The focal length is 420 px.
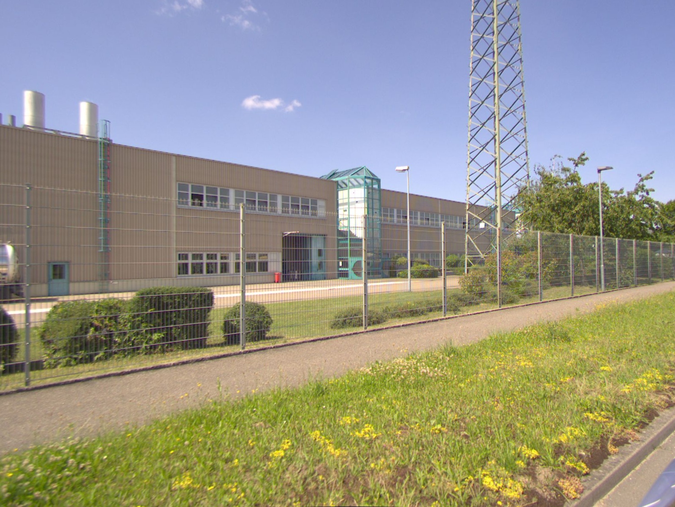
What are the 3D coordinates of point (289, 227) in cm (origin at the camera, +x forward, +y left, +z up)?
(4079, 465, 244)

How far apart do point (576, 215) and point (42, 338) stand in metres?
22.0

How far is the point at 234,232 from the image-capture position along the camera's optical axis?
36.8 meters

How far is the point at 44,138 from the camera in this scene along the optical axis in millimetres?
27733

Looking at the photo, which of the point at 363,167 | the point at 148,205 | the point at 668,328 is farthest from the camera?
the point at 363,167

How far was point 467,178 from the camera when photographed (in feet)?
93.0

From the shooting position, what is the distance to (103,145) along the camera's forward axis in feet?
98.4

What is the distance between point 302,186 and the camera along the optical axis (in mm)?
42028

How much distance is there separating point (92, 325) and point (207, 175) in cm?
2869

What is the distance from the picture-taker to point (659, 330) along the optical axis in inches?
274

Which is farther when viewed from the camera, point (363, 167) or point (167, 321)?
point (363, 167)

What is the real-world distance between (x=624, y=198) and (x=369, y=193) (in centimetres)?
3142

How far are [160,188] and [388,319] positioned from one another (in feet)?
85.9

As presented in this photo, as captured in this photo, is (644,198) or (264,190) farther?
(264,190)

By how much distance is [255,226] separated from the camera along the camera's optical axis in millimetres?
38271

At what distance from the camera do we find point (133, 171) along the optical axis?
31.3 meters

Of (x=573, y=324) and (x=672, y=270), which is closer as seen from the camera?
(x=573, y=324)

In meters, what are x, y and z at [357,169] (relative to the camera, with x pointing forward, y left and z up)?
(44.82, -2.20, 8.66)

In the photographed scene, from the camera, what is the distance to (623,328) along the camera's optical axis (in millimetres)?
7106

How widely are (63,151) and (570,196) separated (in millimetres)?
31121

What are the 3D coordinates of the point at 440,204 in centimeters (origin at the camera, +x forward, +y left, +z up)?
(5885, -1461, 666)

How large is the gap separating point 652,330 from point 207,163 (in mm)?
33689

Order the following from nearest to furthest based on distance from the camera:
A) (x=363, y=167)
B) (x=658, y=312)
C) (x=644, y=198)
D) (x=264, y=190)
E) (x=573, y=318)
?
(x=573, y=318) < (x=658, y=312) < (x=644, y=198) < (x=264, y=190) < (x=363, y=167)
